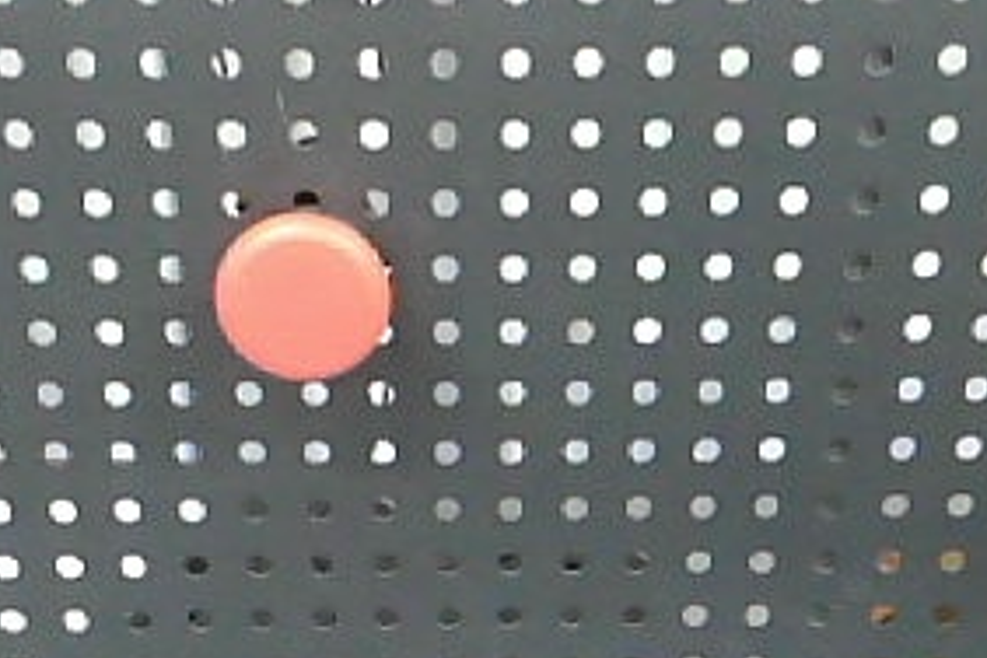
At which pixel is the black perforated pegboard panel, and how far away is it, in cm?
(761, 460), 41.8 cm
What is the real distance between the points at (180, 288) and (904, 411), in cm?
17.4
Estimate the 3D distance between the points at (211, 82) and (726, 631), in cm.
18.6
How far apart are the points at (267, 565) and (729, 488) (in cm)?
11.6
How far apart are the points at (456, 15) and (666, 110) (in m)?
0.050
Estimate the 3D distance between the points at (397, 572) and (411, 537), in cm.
1.1
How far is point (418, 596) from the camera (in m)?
0.437
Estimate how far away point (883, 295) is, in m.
0.399
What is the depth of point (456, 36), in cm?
37.3
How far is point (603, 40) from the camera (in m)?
0.372
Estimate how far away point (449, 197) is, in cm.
38.9
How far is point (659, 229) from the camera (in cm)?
39.2
